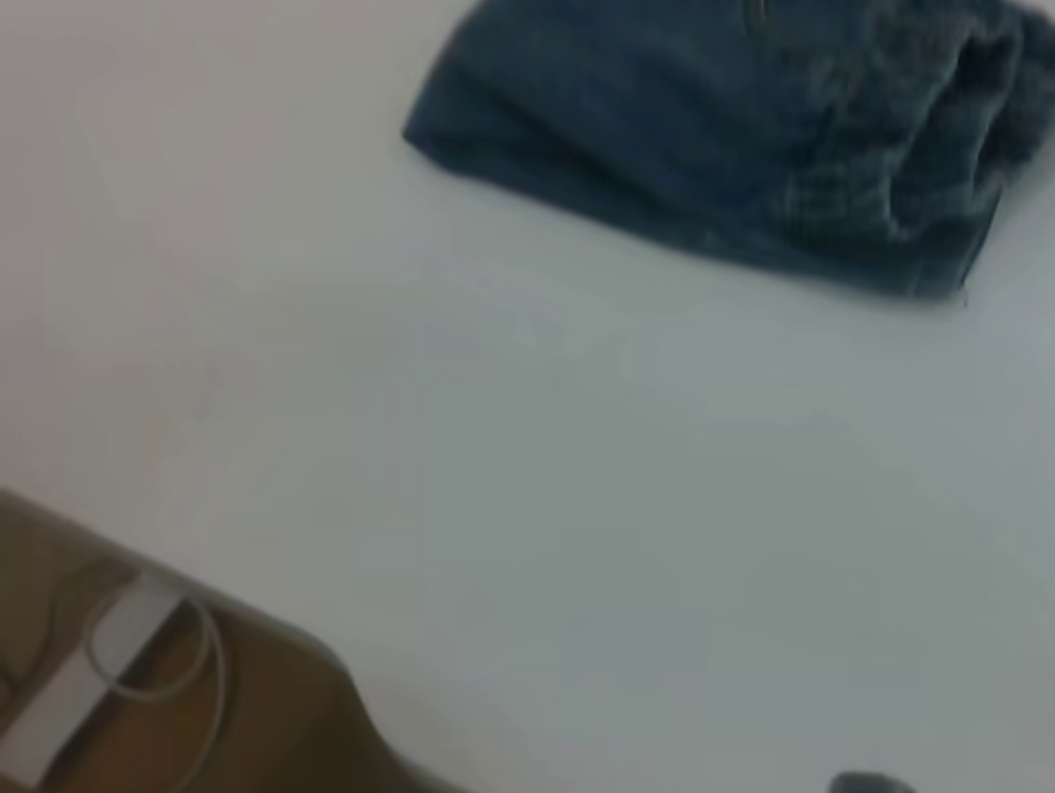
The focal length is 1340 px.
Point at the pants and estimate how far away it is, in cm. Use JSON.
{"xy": [753, 122], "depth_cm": 57.4}
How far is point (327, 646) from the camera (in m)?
0.486
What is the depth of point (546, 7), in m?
0.637
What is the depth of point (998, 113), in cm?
56.6
